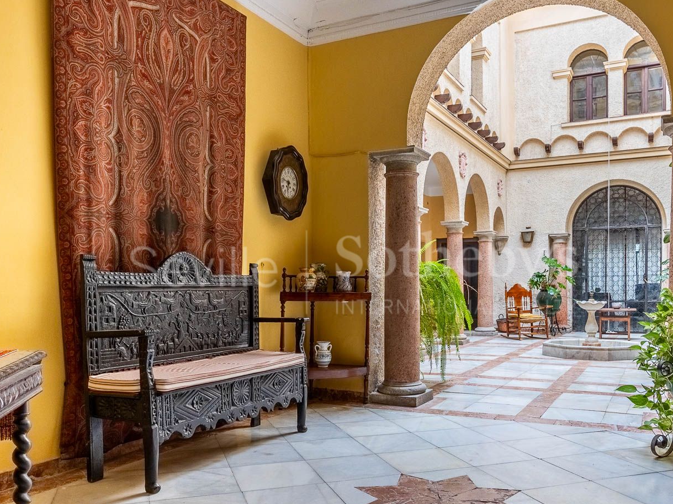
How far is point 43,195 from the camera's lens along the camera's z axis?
321 centimetres

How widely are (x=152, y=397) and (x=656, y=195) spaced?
41.4 ft

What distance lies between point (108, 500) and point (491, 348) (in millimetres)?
7732

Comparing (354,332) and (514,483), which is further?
(354,332)

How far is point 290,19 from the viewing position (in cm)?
533

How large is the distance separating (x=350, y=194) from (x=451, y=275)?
4.54 feet

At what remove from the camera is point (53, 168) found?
10.7 feet

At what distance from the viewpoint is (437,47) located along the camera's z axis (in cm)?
502

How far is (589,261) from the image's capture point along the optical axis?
1363 centimetres

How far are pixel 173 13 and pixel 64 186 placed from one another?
149cm

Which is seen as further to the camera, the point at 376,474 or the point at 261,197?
the point at 261,197

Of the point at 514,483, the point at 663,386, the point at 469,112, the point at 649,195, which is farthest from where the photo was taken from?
the point at 649,195

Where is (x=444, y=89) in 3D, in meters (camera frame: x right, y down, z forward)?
(1.76, -2.63, 9.66)

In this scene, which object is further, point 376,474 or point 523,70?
point 523,70

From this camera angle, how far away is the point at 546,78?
13620 mm

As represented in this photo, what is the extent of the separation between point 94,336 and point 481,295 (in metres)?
10.4

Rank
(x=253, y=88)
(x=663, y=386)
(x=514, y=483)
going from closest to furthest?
1. (x=514, y=483)
2. (x=663, y=386)
3. (x=253, y=88)

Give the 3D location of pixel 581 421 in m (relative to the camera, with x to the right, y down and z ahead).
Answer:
(1.85, 1.28, 4.36)

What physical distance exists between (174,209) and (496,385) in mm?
3793

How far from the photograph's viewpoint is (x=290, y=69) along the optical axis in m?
5.38

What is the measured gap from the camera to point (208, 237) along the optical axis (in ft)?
13.9

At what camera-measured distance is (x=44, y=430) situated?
3135mm

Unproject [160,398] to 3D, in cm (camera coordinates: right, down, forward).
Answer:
(-89, 75, 301)
